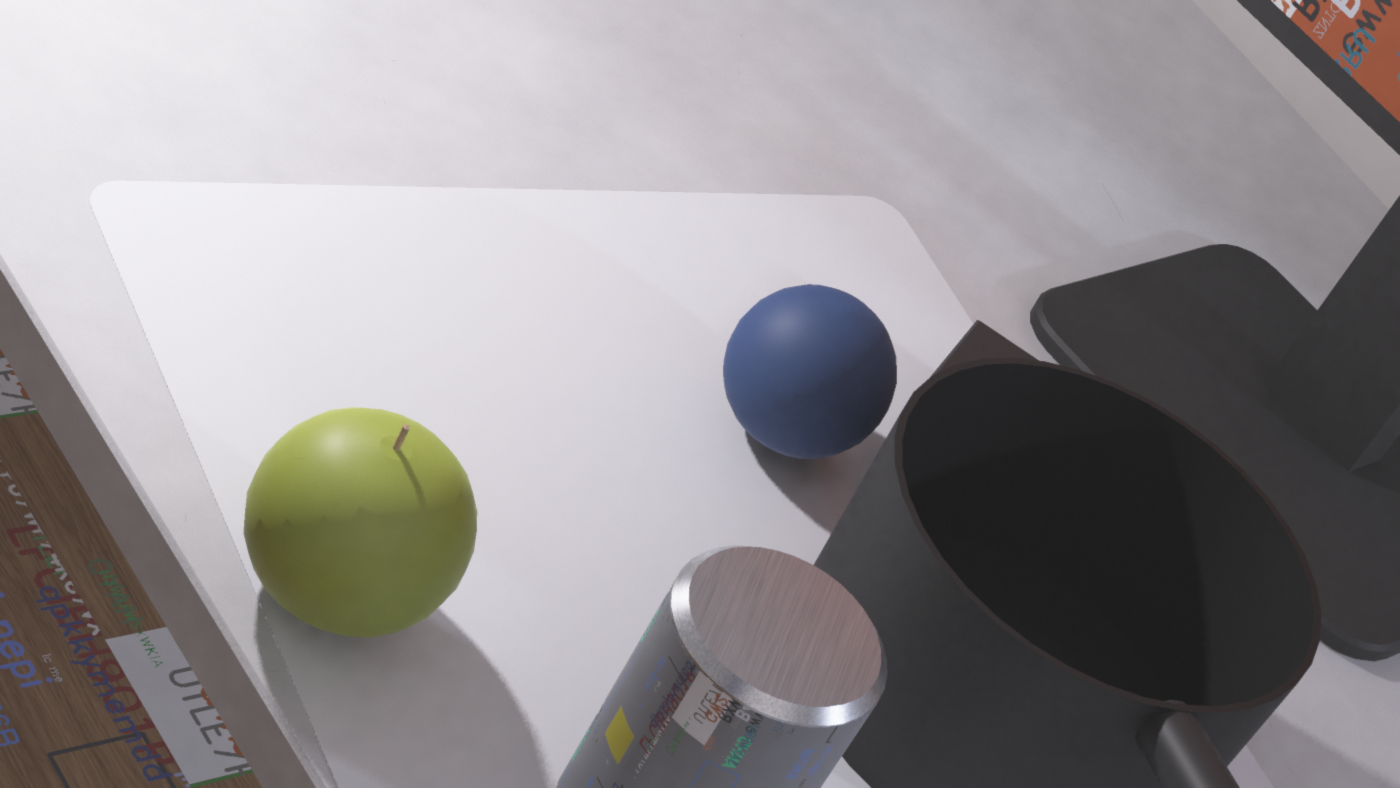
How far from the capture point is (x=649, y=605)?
3.609ft

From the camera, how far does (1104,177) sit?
1446mm

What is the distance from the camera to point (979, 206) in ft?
4.538

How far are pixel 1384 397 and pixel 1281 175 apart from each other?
235mm

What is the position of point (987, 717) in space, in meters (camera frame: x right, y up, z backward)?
(0.098, -0.110, -1.037)

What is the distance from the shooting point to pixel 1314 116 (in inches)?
61.53

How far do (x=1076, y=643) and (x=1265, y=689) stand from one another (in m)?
0.094

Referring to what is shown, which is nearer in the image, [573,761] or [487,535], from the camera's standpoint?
[573,761]

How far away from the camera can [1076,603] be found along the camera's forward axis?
119.4 centimetres

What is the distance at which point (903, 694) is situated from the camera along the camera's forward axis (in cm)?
105.4

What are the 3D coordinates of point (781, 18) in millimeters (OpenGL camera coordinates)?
(38, 177, -1432)

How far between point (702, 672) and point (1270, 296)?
0.564m

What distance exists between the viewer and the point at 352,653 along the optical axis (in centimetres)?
102.4

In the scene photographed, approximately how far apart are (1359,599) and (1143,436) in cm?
16.6

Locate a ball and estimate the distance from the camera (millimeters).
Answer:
[810,371], 1148 millimeters

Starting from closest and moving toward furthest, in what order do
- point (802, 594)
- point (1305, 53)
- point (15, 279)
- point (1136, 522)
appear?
1. point (802, 594)
2. point (15, 279)
3. point (1136, 522)
4. point (1305, 53)

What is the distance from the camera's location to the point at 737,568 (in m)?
0.961

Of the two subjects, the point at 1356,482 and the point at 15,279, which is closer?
the point at 15,279
